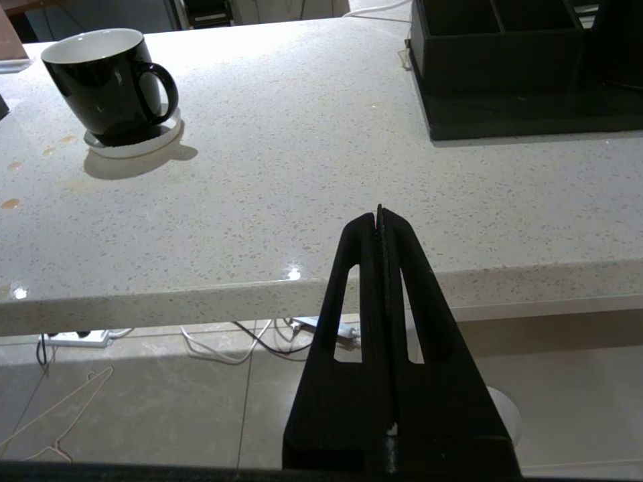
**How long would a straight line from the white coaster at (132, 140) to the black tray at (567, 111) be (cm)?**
42.6

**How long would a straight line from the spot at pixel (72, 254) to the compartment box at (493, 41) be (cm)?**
42.8

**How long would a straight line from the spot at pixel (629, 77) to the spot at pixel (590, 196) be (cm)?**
22.0

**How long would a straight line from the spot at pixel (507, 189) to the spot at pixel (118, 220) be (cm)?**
30.9

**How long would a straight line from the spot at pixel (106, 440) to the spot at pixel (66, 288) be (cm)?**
102.2

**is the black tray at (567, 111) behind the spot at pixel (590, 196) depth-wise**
Yes

